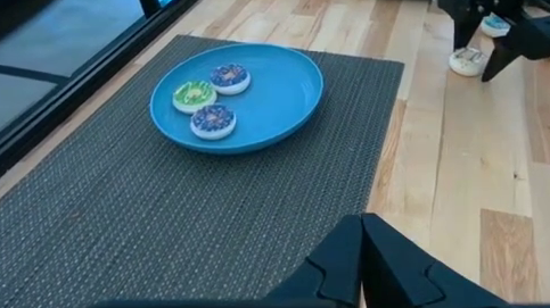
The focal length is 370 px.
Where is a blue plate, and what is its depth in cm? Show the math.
Pixel: (277, 102)
Edges: (152, 99), (319, 99)
Span in pixels = 319 - 152 = 167 px
Physical span ≈ 19.2 cm
Depth = focal length · physical span / span in pixels = 370 · 19.2 / 167 = 42.5 cm
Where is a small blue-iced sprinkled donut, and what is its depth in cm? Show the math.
Pixel: (214, 118)
Edges: (190, 122), (235, 122)
Span in pixels = 235 - 190 = 45 px
Physical span ≈ 4.9 cm
Depth = focal length · physical span / span in pixels = 370 · 4.9 / 45 = 40.3 cm
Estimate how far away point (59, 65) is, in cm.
202.7
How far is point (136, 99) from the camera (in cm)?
46.5
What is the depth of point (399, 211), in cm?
34.5
